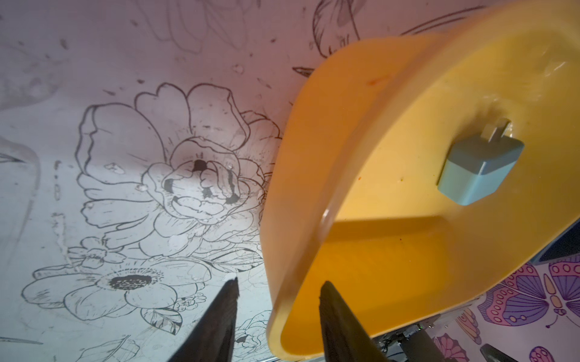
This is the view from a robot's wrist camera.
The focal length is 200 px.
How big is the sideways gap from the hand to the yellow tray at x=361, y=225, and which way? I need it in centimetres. right by 7 centimetres
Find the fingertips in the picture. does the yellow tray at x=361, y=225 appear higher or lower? higher
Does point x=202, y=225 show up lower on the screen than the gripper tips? no
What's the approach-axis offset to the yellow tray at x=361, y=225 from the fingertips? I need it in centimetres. 7 centimetres
